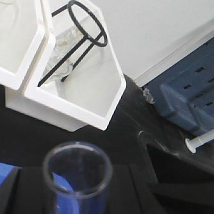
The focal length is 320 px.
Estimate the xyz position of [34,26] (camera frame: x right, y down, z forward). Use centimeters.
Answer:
(-8.3, -9.2, 35.5)

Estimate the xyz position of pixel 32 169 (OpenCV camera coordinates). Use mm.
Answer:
(-25, 21, 104)

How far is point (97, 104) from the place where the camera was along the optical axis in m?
0.477

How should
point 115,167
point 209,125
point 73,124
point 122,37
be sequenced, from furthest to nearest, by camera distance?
point 209,125, point 122,37, point 73,124, point 115,167

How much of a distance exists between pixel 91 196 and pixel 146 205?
1.6 cm

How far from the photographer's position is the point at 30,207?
8.6 cm

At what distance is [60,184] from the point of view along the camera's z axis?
0.300 feet

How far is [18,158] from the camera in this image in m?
0.379

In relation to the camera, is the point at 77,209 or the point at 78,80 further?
the point at 78,80

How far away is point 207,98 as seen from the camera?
949 millimetres

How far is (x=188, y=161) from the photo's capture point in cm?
83.0

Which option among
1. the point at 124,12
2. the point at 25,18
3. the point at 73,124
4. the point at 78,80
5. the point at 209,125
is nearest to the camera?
the point at 25,18

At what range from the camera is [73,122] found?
46.4 cm

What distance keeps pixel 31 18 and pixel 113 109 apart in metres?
0.177

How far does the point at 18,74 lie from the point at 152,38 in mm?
468

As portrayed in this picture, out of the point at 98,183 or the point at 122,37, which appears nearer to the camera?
the point at 98,183

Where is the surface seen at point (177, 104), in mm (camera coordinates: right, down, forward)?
(182, -5, 853)

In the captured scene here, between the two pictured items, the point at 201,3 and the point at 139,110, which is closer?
the point at 201,3

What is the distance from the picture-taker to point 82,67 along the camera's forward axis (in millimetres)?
528

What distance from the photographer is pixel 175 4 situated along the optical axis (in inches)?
27.20

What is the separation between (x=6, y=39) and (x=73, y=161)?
0.318 metres

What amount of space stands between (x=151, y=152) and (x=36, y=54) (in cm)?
40.6

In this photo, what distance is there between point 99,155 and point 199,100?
35.07 inches
